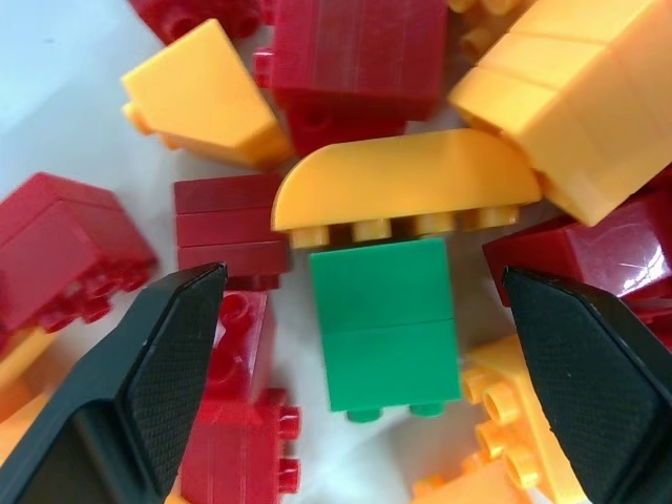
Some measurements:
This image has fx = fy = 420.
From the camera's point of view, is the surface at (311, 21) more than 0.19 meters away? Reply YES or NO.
NO
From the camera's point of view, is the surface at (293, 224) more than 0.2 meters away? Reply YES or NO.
NO
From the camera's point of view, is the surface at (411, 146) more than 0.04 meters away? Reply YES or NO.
YES
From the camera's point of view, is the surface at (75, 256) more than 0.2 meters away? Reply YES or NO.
NO
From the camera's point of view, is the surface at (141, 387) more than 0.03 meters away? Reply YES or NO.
YES
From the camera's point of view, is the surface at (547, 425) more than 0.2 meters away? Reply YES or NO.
NO
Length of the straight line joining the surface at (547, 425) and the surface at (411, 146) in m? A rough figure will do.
0.07 meters
